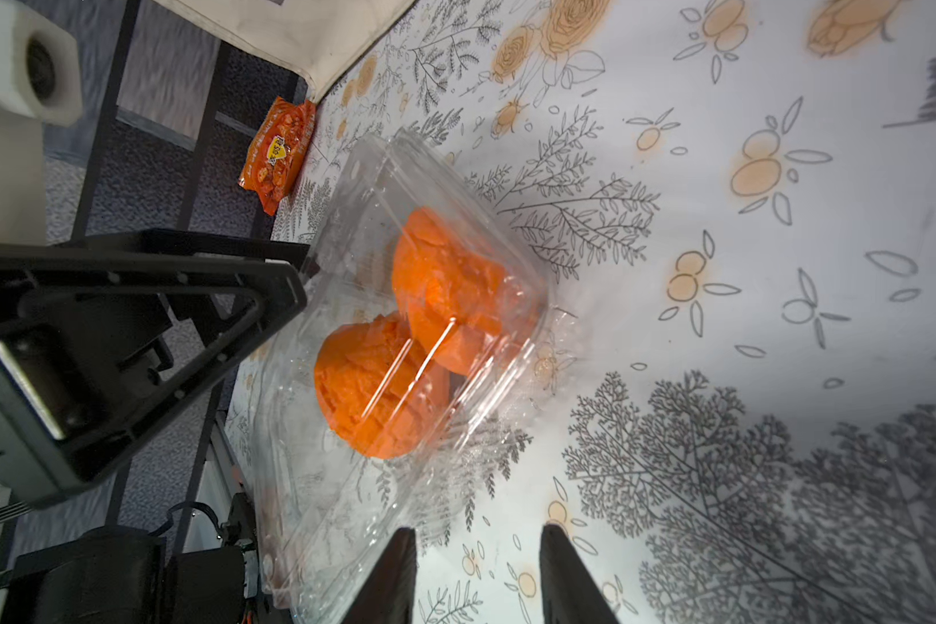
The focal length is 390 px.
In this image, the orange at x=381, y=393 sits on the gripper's left.
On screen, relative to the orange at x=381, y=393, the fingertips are lower.
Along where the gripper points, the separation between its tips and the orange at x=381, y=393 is 8 cm.
